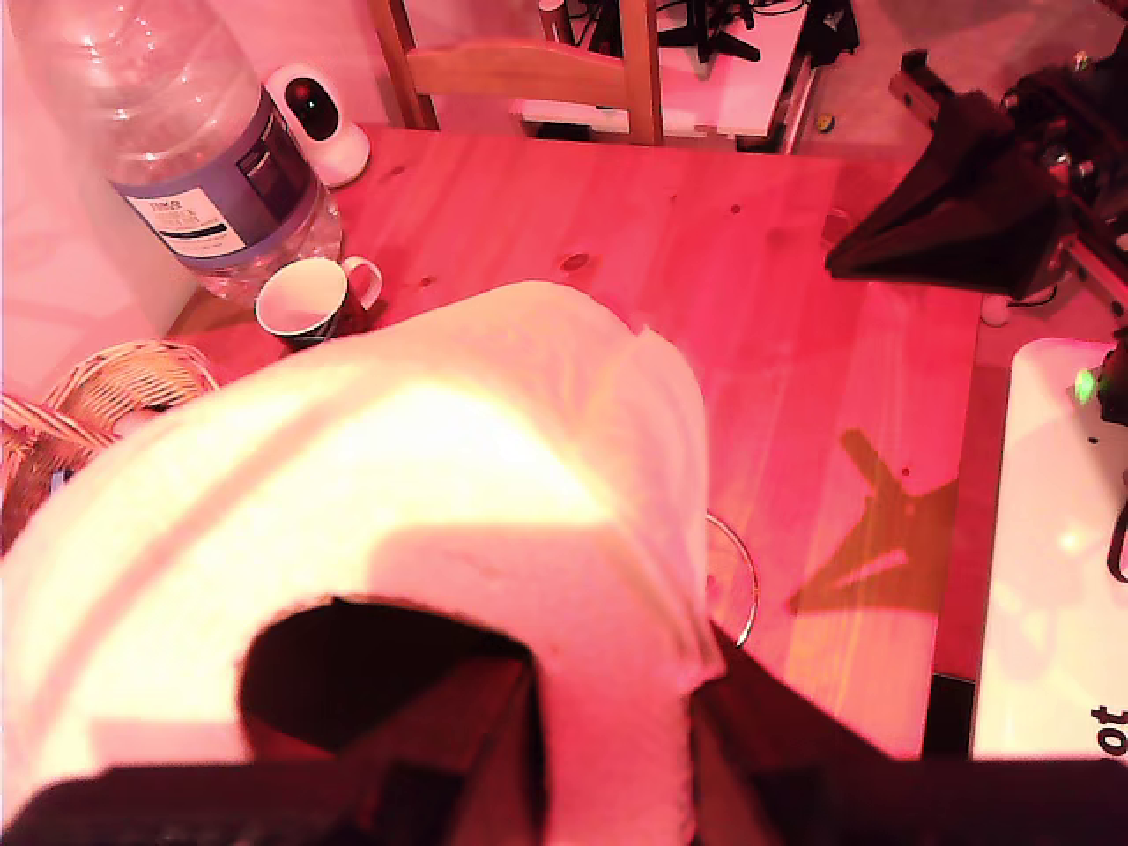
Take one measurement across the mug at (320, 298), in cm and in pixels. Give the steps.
True size ≈ 11.6 cm
Edge pixels: (256, 317), (381, 281)
Apparent size = sqrt((381 - 256)^2 + (317 - 281)^2) = 130 px
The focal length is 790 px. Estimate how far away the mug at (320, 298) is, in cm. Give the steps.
Depth = focal length * true size / apparent size = 790 * 11.6 / 130 = 70.5 cm
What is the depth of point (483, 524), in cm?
9.6
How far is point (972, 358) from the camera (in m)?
0.612
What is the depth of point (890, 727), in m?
0.497
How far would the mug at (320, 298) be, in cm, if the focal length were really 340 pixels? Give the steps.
Depth = focal length * true size / apparent size = 340 * 11.6 / 130 = 30.3 cm
